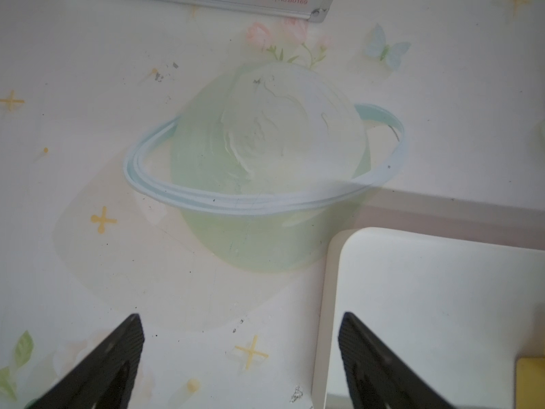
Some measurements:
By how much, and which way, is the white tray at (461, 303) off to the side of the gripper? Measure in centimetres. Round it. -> 22 cm right
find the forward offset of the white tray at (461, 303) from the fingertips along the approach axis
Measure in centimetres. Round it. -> 10 cm
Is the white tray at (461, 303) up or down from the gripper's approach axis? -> down
